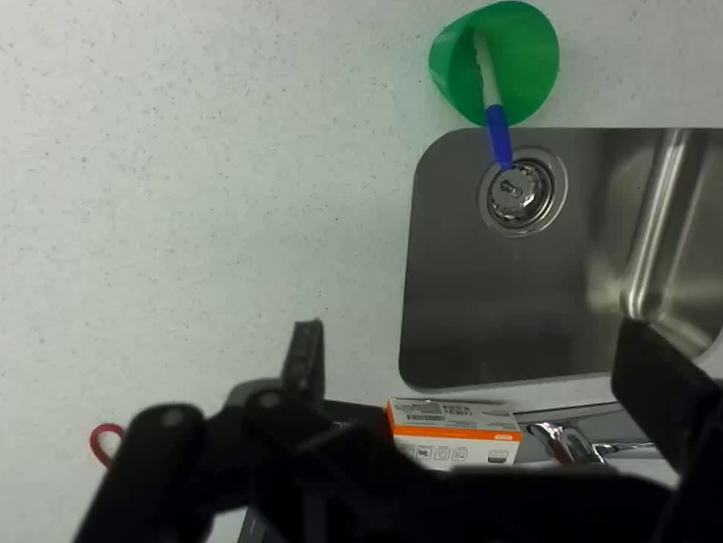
### Say how far the green cup at (533, 68) is from pixel (428, 178). [inches]
I'd say 5.3 in.

### What's the z-distance of the marker from the camera in inches?
Approximately 14.7 in.

